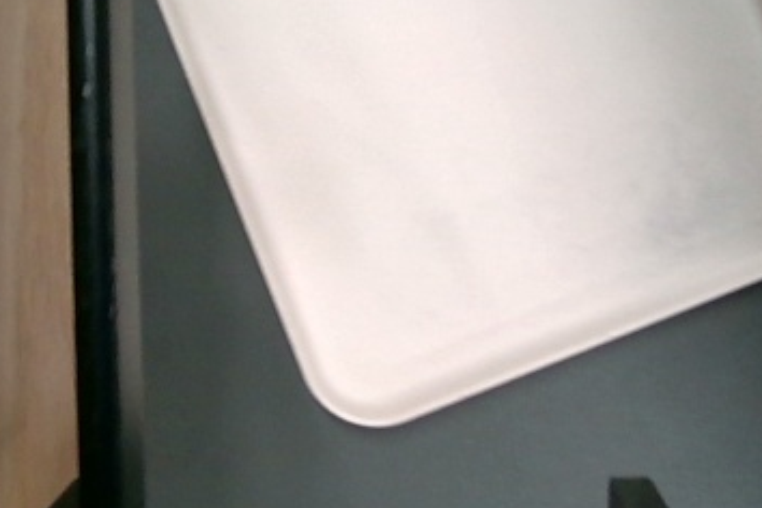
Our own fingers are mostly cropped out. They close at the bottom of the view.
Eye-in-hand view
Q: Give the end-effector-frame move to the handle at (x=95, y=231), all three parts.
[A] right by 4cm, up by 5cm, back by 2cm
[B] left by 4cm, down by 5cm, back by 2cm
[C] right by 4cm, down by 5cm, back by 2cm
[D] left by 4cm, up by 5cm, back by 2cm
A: D
